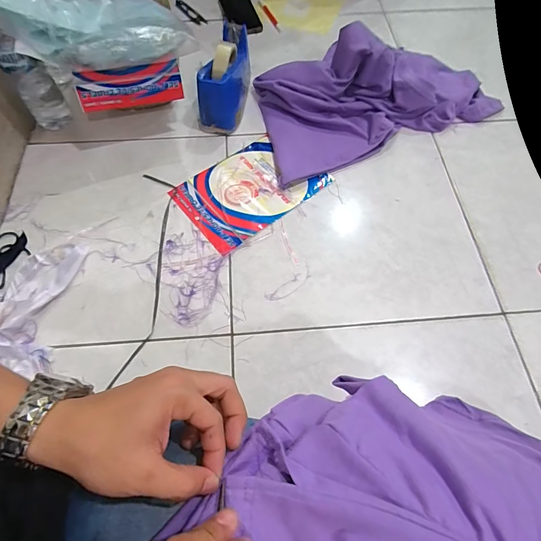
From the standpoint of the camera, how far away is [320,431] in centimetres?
28.2

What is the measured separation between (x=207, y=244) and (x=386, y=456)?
15.99 inches

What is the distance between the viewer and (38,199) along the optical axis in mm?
614

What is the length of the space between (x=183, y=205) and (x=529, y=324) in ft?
1.827

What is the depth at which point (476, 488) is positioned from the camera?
26.5cm

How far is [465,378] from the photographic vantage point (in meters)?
0.481

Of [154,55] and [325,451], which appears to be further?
[154,55]

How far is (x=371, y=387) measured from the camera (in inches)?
12.67

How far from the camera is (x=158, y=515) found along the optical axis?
10.21 inches

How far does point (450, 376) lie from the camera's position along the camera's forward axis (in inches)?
18.92

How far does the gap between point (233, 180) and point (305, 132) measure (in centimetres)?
16.4

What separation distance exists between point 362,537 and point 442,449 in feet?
0.310

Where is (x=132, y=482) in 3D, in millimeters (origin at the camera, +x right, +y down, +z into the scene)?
(-86, 132, 225)

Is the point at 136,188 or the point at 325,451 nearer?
the point at 325,451

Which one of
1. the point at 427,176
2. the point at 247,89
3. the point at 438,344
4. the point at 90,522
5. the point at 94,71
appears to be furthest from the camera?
the point at 247,89

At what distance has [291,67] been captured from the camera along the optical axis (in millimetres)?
684

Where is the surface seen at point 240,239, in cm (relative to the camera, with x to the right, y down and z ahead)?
(-4.9, -5.1, 58.5)

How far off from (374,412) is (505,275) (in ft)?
1.248

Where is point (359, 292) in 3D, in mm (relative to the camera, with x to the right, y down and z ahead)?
(133, 33, 541)

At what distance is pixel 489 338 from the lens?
50.3 centimetres

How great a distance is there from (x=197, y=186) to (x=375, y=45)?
384 mm

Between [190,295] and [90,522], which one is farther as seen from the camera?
[190,295]

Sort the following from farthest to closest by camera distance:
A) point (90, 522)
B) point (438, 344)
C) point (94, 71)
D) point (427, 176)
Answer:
point (427, 176)
point (94, 71)
point (438, 344)
point (90, 522)
